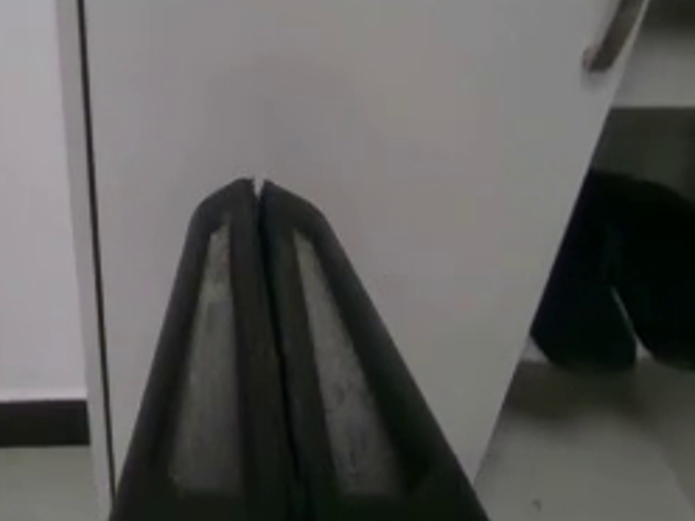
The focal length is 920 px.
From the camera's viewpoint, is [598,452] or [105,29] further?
[598,452]

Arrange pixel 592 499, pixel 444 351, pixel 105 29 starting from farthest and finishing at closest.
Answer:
pixel 592 499 → pixel 444 351 → pixel 105 29

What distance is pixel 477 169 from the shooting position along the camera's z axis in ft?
1.579

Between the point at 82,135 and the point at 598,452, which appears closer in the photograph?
the point at 82,135

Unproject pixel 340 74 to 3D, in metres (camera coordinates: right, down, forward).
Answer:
(-0.005, -0.084, 0.424)

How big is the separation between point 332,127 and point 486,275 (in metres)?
0.144

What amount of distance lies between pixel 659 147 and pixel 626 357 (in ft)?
0.786

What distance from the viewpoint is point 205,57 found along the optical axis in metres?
0.401

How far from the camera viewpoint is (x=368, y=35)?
414mm

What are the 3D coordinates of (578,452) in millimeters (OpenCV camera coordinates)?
(209, 180, 916)

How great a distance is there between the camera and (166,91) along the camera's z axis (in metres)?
0.406

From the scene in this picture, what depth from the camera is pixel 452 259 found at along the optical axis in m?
0.521

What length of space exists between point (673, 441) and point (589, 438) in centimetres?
7.1

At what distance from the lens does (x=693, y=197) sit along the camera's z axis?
858 millimetres

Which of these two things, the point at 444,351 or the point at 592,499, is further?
the point at 592,499

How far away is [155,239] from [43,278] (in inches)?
16.63

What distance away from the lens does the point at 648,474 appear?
90.8 centimetres

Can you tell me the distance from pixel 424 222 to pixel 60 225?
418mm

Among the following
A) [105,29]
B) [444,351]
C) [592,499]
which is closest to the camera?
[105,29]

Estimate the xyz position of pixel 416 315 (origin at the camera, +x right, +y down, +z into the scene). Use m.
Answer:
(0.036, 0.031, 0.545)

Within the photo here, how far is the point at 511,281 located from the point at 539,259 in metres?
0.020

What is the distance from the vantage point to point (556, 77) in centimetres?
45.4

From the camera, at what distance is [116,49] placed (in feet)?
1.265
